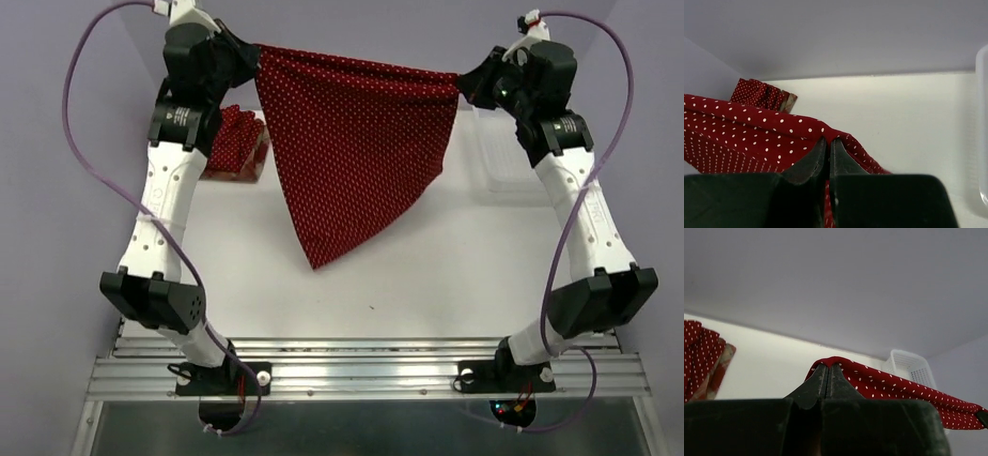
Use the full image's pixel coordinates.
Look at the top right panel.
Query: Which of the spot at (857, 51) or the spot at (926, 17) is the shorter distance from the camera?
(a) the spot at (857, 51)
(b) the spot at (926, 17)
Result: b
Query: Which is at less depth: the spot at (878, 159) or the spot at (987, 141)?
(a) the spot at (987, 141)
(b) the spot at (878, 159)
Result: a
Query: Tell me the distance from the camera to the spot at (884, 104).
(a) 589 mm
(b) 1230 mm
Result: a
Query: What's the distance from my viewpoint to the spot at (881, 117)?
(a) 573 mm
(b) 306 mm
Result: a
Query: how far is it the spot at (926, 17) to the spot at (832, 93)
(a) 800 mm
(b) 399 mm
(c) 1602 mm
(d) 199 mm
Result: b
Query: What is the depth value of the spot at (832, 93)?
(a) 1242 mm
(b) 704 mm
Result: b
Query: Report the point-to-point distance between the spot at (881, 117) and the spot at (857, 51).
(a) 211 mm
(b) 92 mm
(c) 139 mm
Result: a
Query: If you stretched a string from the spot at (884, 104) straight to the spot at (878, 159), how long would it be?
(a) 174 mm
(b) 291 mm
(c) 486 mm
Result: a
